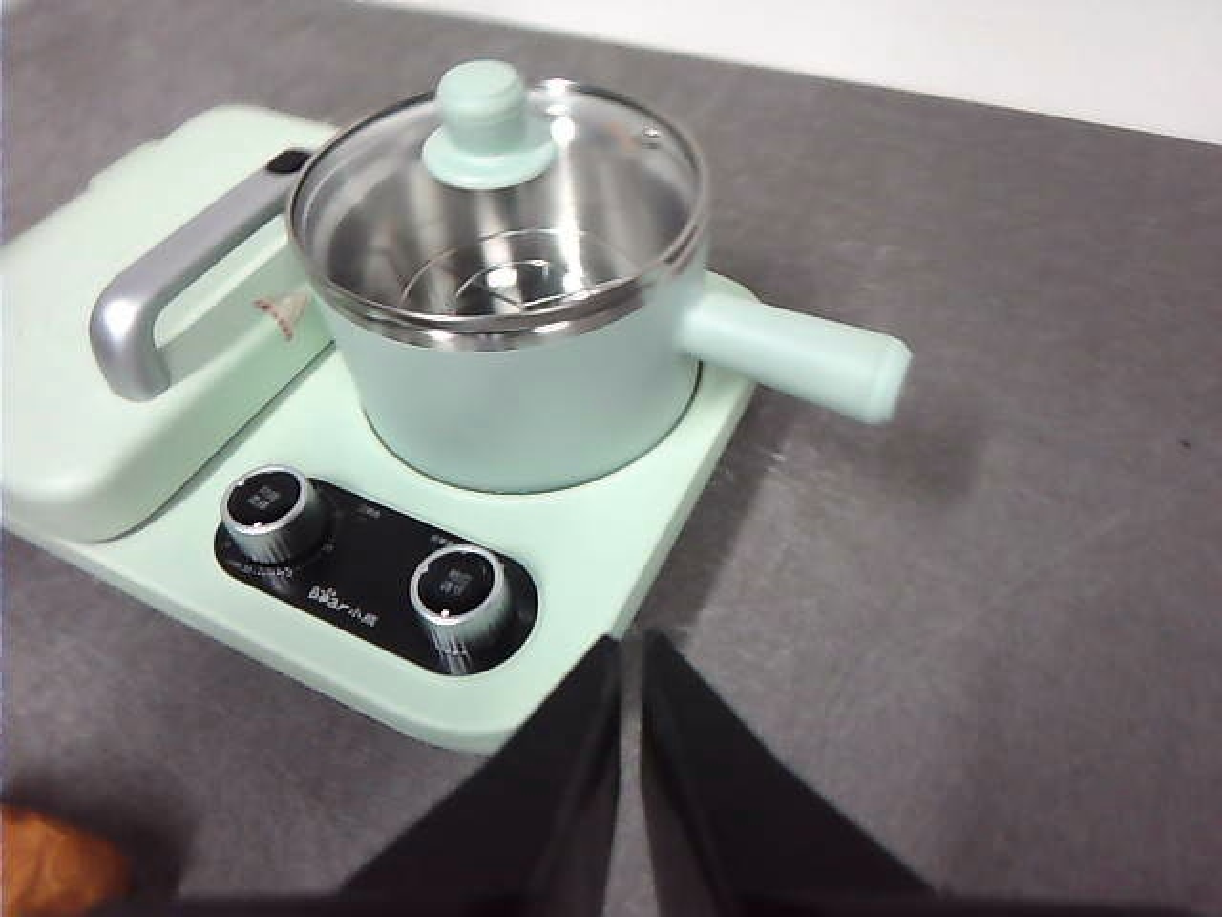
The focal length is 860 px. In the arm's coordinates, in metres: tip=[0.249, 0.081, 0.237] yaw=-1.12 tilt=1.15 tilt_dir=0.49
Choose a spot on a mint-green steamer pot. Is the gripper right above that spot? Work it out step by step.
Mint-green steamer pot: at (514, 381)
Going straight down, the gripper lands: below the image
Error right in the image ~ -0.046 m
Error up in the image ~ 0.161 m
Image right, in the arm's axes = (cos(yaw), sin(yaw)) = (cos(-1.12), sin(-1.12)) = (0.436, -0.900)
Image up, in the arm's axes = (-sin(yaw), cos(yaw)) = (0.900, 0.436)
Move = error right * image right + error up * image up = -0.046 * (0.436, -0.900) + 0.161 * (0.900, 0.436) = (0.125, 0.112) m
New position = tip + move = (0.249, 0.081) + (0.125, 0.112) = (0.374, 0.193) m
Distance to move = sqrt(0.125**2 + 0.112**2) = 0.168 m
Lined up (within 0.02 m)? 0.168 >= 0.02, so no
